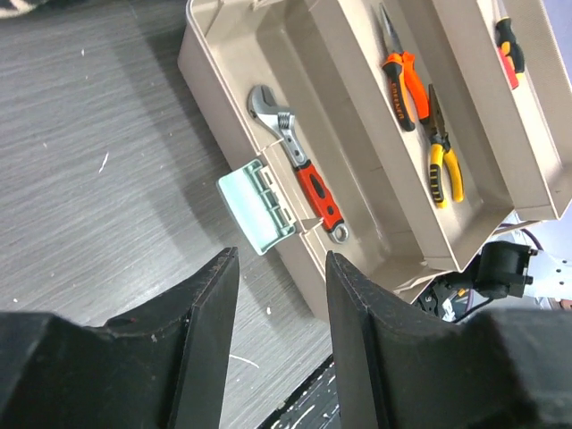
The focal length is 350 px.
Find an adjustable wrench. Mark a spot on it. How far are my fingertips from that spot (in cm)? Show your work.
Where the fingertips would meet: at (281, 255), depth ≈ 14.9 cm
Adjustable wrench: at (277, 118), depth ≈ 48.3 cm
Ahead = object depth - fingertip depth = 48.3 - 14.9 = 33.4 cm
Right of the fingertips ≈ -1.0 cm
Down from the fingertips ≈ -15.1 cm
Distance = sqrt(ahead^2 + right^2 + down^2) = sqrt(33.4^2 + (-1.0)^2 + (-15.1)^2) = 36.7 cm
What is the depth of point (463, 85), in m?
0.434
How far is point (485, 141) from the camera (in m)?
0.450
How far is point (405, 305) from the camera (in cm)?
8.9
